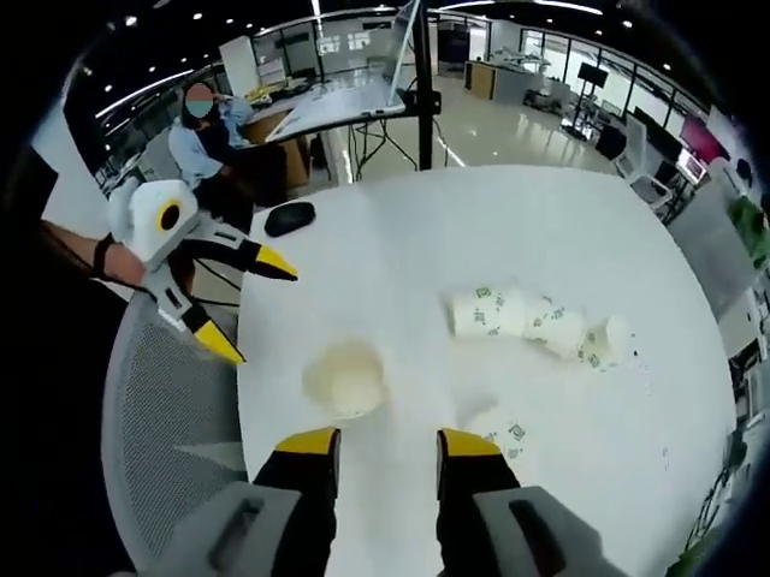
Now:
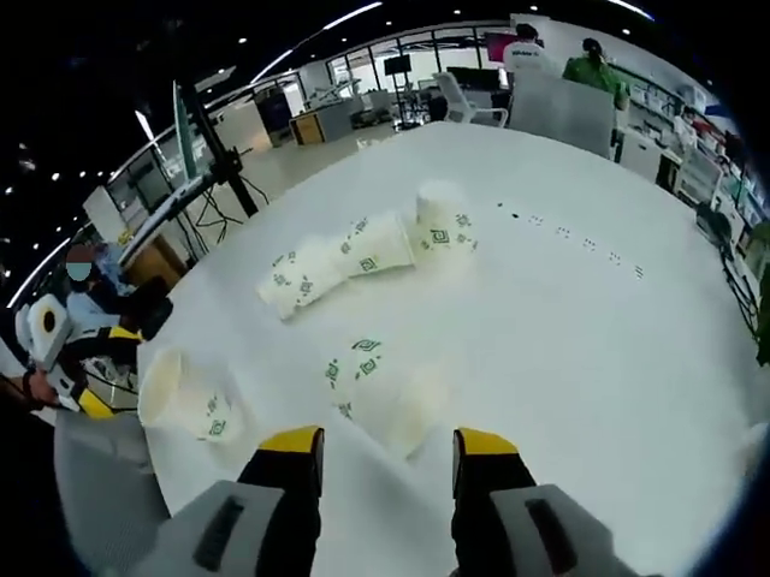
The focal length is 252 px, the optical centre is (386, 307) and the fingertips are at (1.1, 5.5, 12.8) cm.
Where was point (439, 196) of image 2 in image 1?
[615, 339]
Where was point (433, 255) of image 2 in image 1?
[579, 362]
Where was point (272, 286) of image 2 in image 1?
[469, 315]
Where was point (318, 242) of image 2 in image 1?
[524, 304]
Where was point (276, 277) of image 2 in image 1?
[477, 311]
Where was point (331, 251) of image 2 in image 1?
[528, 319]
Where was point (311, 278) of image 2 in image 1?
[501, 329]
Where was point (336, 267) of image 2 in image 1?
[522, 331]
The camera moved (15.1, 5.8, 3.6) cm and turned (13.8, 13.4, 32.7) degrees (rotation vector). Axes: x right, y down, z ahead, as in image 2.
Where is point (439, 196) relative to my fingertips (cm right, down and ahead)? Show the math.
Match in image 1: (615, 339)
Lens distortion: too large to triangulate
Estimated depth ~ 21.2 cm
Right of the camera ~ 4.9 cm
Down from the camera ~ -10.2 cm
Offset = (right, down, depth) - fingertips = (4.9, -10.2, 21.2) - (1.1, 5.5, 12.8) = (3.8, -15.7, 8.4) cm
Between the fingers? no
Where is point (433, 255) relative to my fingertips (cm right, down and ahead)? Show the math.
Match in image 1: (579, 362)
Lens distortion: too large to triangulate
Estimated depth ~ 24.8 cm
Right of the camera ~ 4.8 cm
Down from the camera ~ -5.3 cm
Offset = (right, down, depth) - fingertips = (4.8, -5.3, 24.8) - (1.1, 5.5, 12.8) = (3.7, -10.8, 12.0) cm
Between the fingers? no
